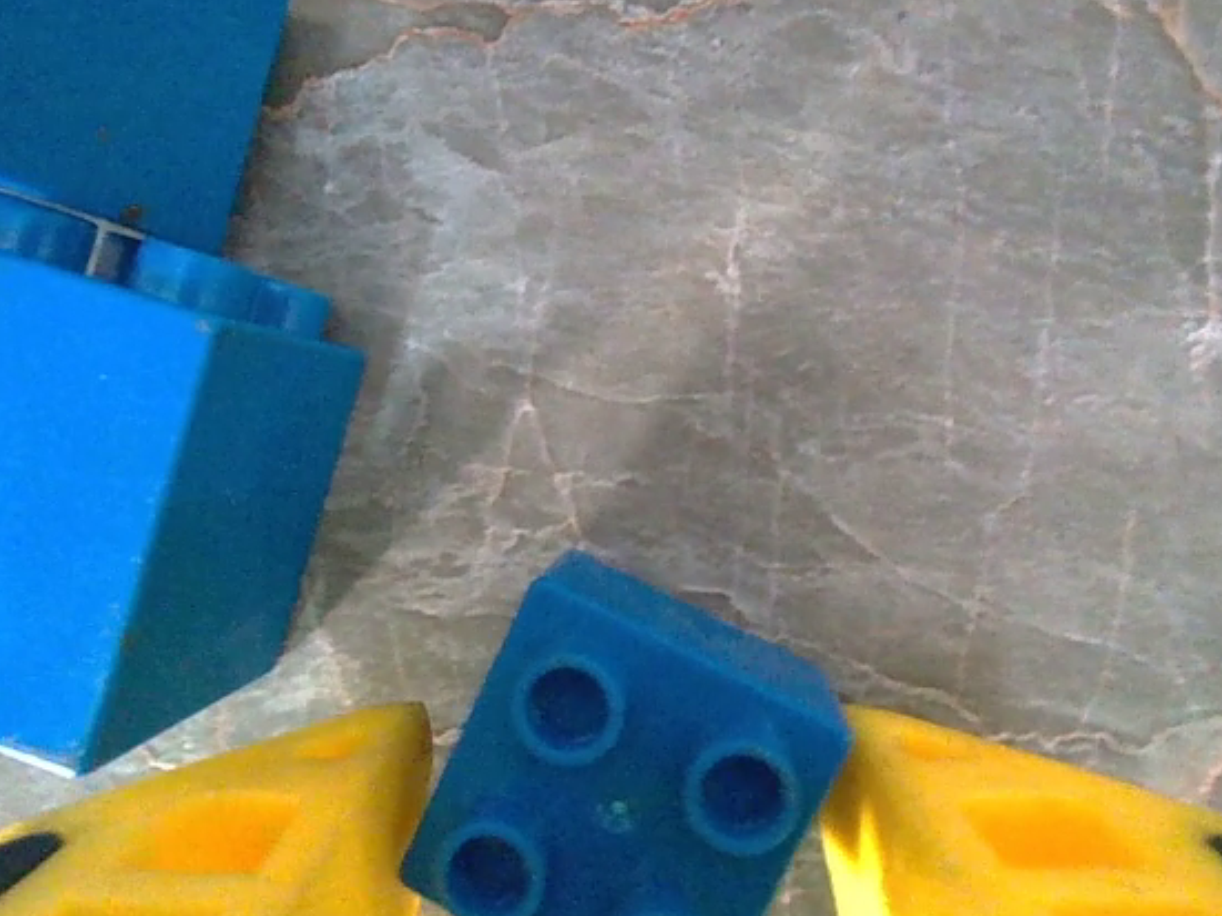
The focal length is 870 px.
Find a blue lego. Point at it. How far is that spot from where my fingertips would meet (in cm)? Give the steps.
Where the fingertips would meet: at (629, 744), depth ≈ 9.3 cm
Blue lego: at (626, 770), depth ≈ 7.5 cm
Ahead = object depth − fingertip depth = 7.5 − 9.3 = -1.8 cm
Right of the fingertips ≈ 0.0 cm
Down from the fingertips ≈ -0.4 cm
Straight-line distance = √(ahead² + right² + down²) = √((-1.8)² + 0.0² + (-0.4)²) = 1.8 cm
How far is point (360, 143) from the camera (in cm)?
9.9
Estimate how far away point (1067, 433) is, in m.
0.092
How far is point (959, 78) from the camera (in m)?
0.093
